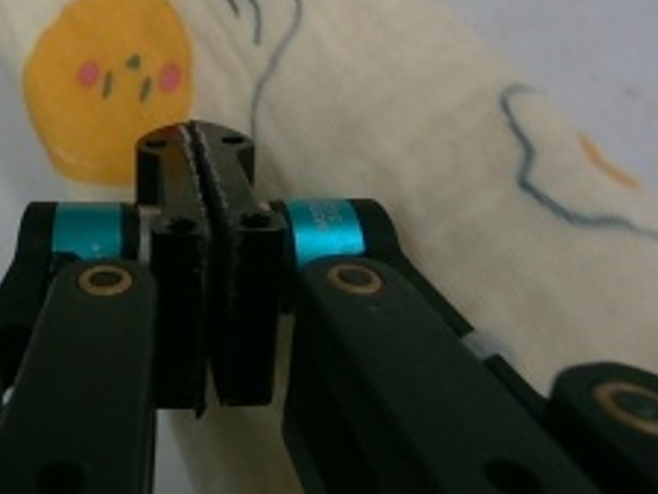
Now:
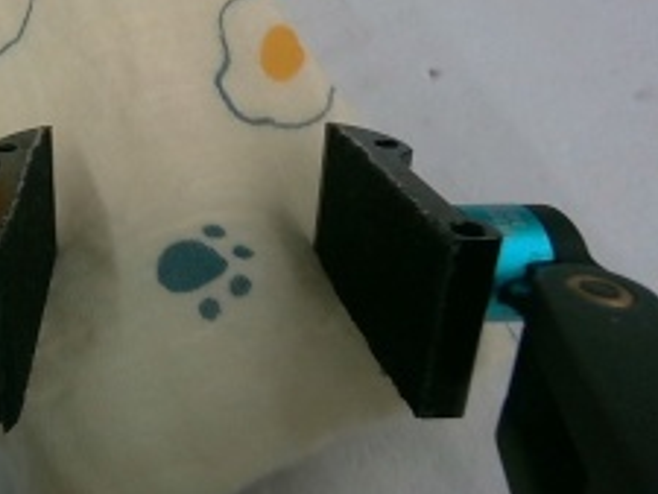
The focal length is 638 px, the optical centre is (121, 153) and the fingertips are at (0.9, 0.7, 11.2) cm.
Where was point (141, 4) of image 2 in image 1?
[391, 127]
